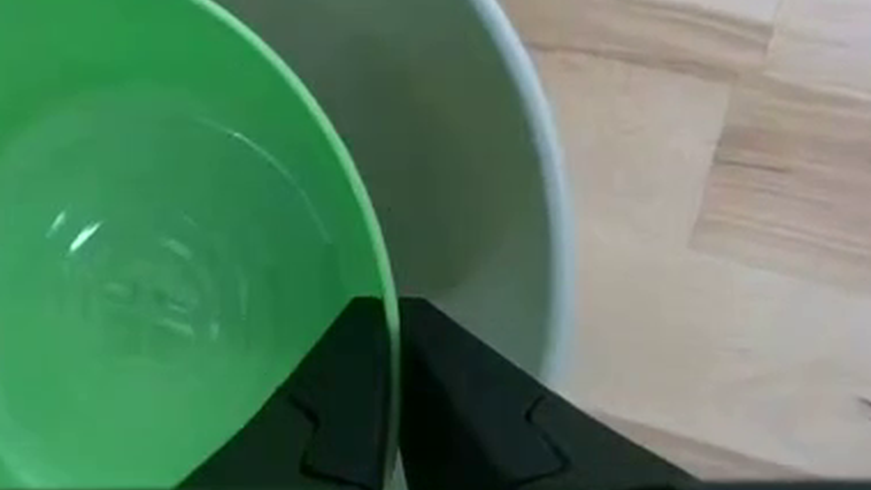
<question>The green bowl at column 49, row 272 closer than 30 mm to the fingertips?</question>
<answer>no</answer>
